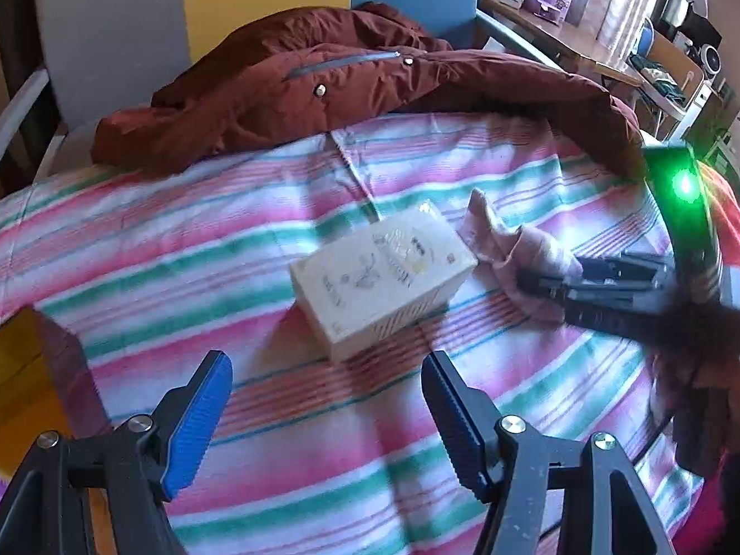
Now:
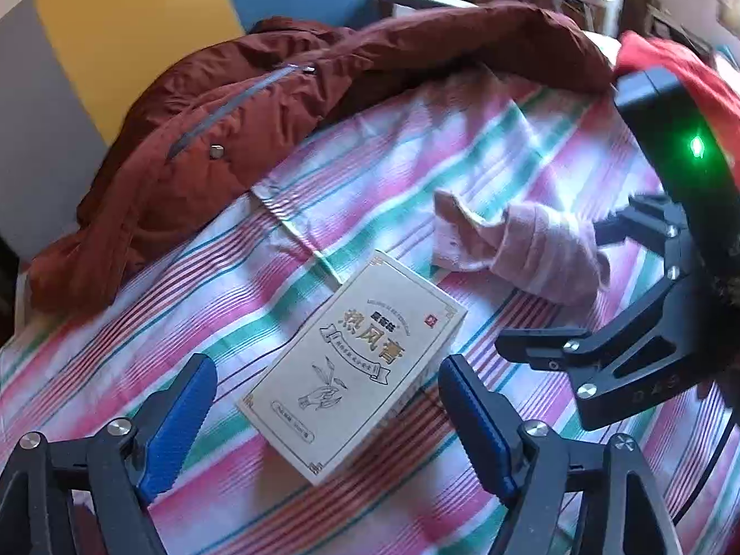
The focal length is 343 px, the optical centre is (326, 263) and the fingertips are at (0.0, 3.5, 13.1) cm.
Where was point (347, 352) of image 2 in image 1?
[388, 255]
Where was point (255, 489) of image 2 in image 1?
[258, 356]
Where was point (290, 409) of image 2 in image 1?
[333, 280]
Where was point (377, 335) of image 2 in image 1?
[412, 252]
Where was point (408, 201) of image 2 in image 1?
[449, 190]
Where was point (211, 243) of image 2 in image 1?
[284, 159]
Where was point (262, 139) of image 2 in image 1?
[357, 98]
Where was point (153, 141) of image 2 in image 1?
[277, 61]
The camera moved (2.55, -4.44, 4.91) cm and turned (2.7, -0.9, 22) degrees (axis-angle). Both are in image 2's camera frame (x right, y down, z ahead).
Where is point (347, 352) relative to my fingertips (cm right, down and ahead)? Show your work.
In image 1: (388, 255)
Lens distortion: small
Without the rotation = (388, 255) rotated by (-2.7, 0.9, -22) degrees = (389, 247)
Parallax in y = 247 - 352 = -105 px
Pixels from centre = 247 - 263 = -16 px
Depth = (focal length * move down - pixels from centre * move ahead) / parallax = (343 * (-4.44) - (-16) * 4.91) / (-105) = (-1522.92 - (-78.56)) / (-105) = -1444.36 / (-105) = 13.8 cm
Right of the camera = (x - centre x) * depth / focal length = (347 - 326) * 13.8 / 343 = 0.8 cm
Down from the camera = (y - centre y) * depth / focal length = (352 - 263) * 13.8 / 343 = 3.6 cm
From the fingertips = (right, down, depth) - fingertips = (0.8, 3.6, 13.8) - (0.0, 3.5, 13.1) = (0.8, 0.1, 0.7) cm
Between the fingers? maybe
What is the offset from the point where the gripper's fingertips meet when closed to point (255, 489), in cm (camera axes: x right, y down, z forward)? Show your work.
In image 1: (258, 356)
Lens distortion: too large to triangulate
Depth by eye ~ 15.3 cm
Right of the camera ~ -3.9 cm
Down from the camera ~ 12.2 cm
From the fingertips = (right, down, depth) - fingertips = (-3.9, 12.2, 15.3) - (0.0, 3.5, 13.1) = (-3.9, 8.7, 2.2) cm
Between the fingers? no
